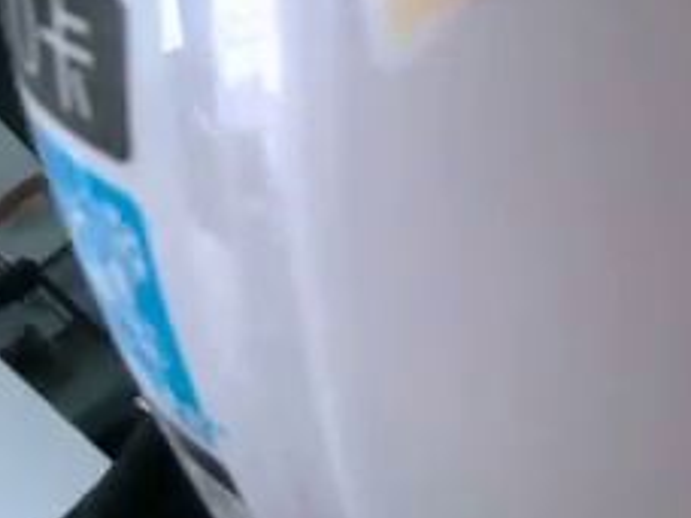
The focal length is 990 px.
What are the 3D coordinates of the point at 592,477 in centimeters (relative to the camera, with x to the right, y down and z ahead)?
(1.4, 1.2, 5.3)

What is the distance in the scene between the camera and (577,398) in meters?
0.051

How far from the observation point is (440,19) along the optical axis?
4.5cm

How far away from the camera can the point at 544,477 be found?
5.4 centimetres

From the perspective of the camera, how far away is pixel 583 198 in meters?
0.047

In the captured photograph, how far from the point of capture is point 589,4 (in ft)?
0.142

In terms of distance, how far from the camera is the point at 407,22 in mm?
46

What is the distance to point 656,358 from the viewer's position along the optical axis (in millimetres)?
50

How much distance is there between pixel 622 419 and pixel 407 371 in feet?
0.039

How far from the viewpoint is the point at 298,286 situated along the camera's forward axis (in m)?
0.054

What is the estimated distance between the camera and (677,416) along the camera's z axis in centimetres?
5.1

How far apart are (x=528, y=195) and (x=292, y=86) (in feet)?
0.042

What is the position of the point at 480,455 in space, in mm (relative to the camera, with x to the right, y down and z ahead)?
(8, 11, 55)

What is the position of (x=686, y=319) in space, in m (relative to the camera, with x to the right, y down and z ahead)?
(0.017, 0.003, 0.048)
